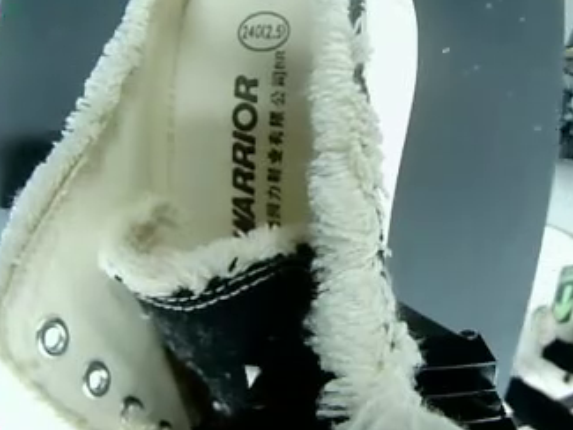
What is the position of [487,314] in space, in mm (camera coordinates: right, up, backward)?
(233, -127, -390)

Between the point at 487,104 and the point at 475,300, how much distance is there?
0.223 m

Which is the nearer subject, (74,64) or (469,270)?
(74,64)

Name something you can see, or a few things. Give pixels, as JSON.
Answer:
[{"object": "shoe", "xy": [237, 124]}]

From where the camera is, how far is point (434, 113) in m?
0.328

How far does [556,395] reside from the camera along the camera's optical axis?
139.9cm

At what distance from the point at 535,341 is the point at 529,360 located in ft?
0.367

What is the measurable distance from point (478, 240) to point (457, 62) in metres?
0.192

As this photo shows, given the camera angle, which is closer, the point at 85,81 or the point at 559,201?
the point at 85,81

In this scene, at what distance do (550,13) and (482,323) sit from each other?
0.380 metres

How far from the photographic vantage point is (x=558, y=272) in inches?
46.57

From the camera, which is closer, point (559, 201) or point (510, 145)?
point (510, 145)

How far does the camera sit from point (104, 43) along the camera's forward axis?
31.6 cm

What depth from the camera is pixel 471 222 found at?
35.8 centimetres

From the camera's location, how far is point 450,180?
0.346 meters

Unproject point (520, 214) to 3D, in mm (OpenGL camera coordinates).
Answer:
(257, -5, -355)

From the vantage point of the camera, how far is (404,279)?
37.5cm

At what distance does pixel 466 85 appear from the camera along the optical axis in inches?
12.58
